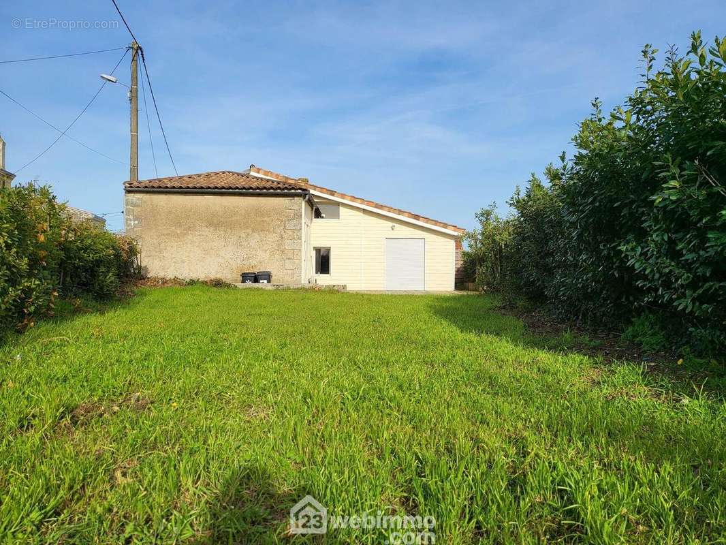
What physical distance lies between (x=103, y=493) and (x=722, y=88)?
5.74m

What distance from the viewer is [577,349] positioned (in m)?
5.13

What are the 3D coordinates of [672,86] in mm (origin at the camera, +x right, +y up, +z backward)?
(3355, 2011, -4176)

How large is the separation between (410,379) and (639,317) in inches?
152

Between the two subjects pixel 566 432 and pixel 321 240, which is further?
pixel 321 240

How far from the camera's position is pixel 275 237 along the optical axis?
15.2m

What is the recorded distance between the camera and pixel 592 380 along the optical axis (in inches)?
150

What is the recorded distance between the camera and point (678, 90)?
402 centimetres

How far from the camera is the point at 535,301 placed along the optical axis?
944cm

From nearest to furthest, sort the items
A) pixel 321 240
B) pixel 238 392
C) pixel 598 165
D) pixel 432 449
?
1. pixel 432 449
2. pixel 238 392
3. pixel 598 165
4. pixel 321 240

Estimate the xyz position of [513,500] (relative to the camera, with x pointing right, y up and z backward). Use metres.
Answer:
(0.74, -1.12, -1.90)

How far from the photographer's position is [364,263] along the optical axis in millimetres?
18281

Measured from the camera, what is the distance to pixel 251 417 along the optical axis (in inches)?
111

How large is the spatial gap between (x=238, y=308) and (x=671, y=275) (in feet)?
25.5

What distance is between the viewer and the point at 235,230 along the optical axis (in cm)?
1507

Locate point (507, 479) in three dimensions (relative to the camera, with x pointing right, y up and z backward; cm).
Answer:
(78, -111, -207)

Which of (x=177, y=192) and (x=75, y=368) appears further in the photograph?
(x=177, y=192)

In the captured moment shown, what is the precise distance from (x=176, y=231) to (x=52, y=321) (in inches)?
383

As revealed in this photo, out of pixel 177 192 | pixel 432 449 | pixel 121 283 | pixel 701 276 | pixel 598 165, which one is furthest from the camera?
pixel 177 192

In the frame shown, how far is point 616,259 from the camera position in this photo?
5.16m

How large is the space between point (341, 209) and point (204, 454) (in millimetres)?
16497

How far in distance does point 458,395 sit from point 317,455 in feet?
4.95

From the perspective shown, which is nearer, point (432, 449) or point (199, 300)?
point (432, 449)
